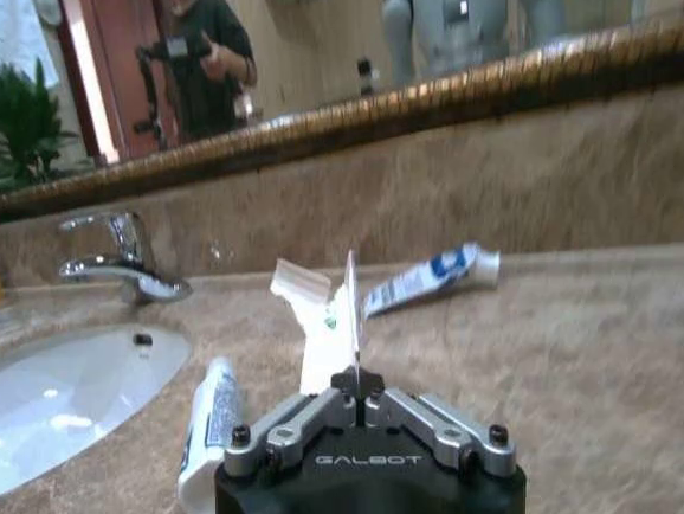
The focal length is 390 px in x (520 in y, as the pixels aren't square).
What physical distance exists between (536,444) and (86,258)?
60.0 centimetres

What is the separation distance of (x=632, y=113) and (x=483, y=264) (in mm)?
190

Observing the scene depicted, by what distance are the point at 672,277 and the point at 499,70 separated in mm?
226

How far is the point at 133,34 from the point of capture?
2.05 metres

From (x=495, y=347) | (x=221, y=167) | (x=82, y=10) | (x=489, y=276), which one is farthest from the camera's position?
(x=82, y=10)

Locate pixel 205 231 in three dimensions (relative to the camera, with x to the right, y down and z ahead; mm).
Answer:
(-236, -33, 658)

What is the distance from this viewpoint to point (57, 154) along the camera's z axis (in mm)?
1124

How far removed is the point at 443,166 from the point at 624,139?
0.19 m

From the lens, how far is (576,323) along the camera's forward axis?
32.9 centimetres

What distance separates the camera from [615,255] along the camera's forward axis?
41.0cm

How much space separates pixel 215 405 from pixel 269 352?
142 millimetres

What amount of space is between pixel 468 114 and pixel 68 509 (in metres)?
0.47

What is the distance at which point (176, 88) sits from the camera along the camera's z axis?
59.38 inches

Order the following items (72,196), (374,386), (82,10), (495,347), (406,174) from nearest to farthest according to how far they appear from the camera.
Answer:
(374,386)
(495,347)
(406,174)
(72,196)
(82,10)

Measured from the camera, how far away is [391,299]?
0.42m

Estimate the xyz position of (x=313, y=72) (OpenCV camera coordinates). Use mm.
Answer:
(-199, -938, 2608)

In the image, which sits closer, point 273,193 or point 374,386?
point 374,386

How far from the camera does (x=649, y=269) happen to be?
375 millimetres

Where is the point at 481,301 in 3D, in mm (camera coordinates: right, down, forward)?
(142, 34, 394)

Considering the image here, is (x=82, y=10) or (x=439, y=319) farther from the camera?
(x=82, y=10)

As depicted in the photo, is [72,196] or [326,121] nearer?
[326,121]

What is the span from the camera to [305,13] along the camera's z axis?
8.547ft

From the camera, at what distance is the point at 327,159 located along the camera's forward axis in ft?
1.79
